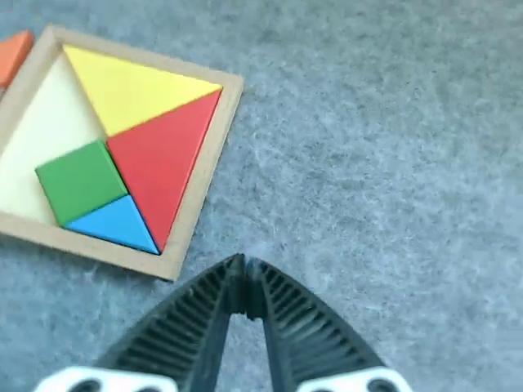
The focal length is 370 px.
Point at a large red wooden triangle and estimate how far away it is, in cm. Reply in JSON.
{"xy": [155, 154], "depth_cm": 19.2}
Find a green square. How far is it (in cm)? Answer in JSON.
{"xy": [80, 180], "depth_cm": 18.3}
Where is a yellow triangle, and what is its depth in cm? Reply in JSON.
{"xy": [127, 93], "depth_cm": 20.4}
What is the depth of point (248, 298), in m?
0.12
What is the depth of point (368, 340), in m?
0.18
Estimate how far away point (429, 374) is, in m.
0.17
